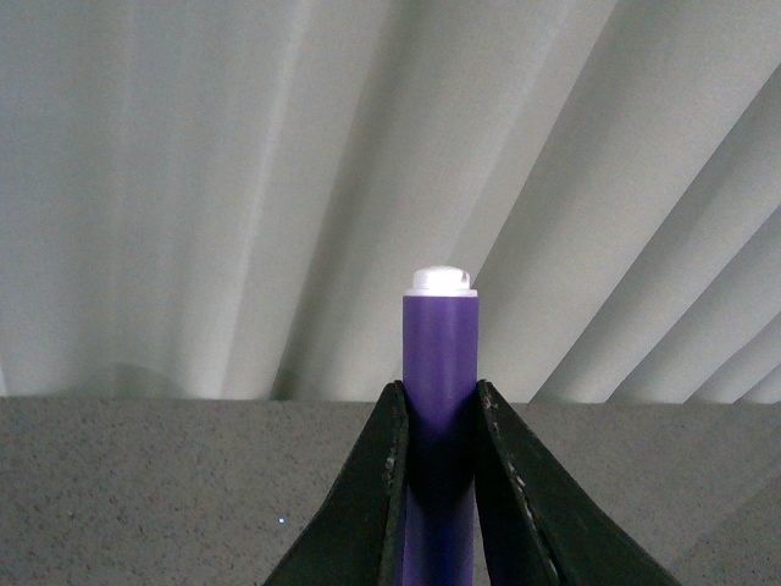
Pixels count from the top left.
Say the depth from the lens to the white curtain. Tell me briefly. That's 33.9 centimeters.
